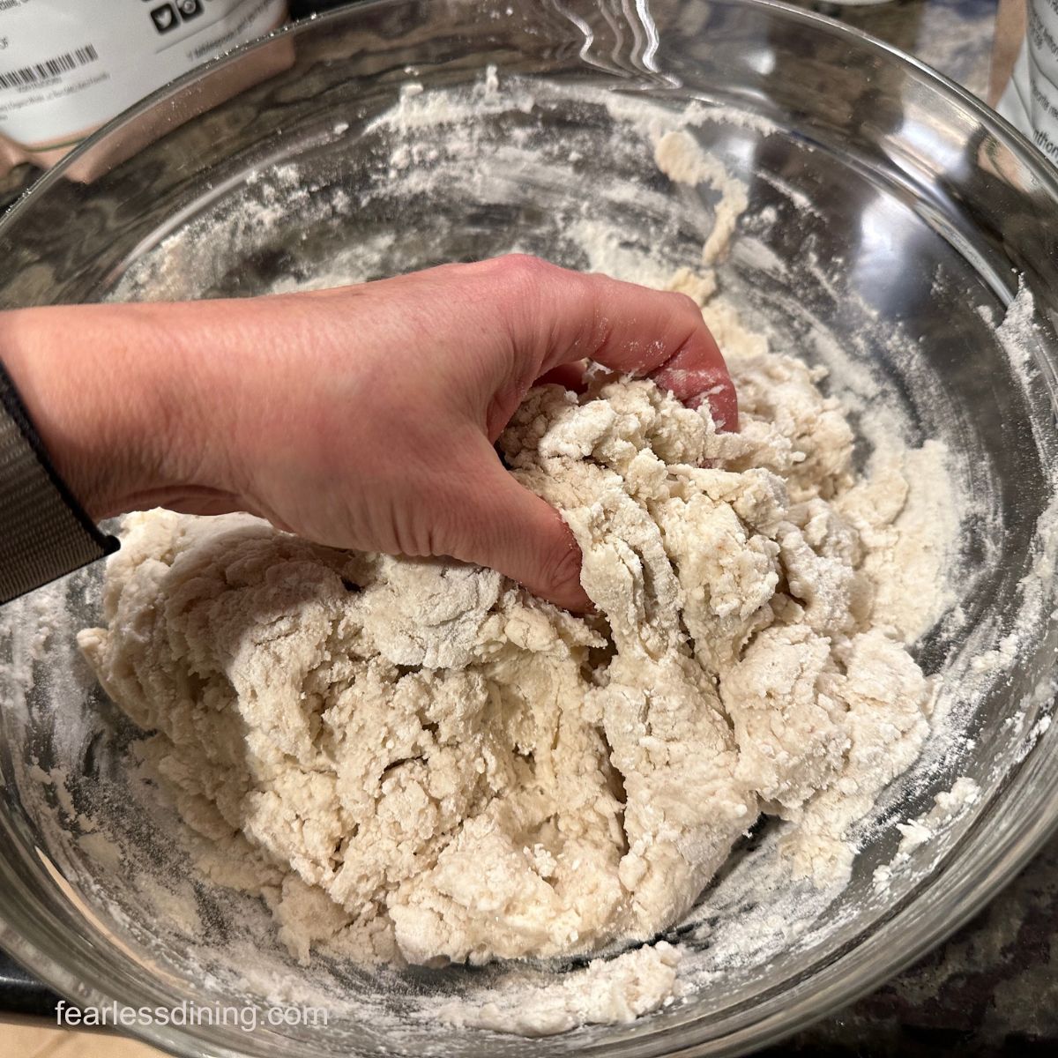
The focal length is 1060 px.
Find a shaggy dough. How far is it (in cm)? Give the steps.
Position in the image: (525, 696)
Opposite edges: (157, 772), (874, 601)
Size in pixels = √((874 - 157)² + (772 - 601)²) = 737 px
Real size ≈ 19.0 cm
Distance = focal length · real size / size in pixels = 1060 · 19.0 / 737 = 27.3 cm
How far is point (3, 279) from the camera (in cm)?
31.5
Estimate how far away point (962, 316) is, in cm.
30.8
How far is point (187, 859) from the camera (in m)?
0.279
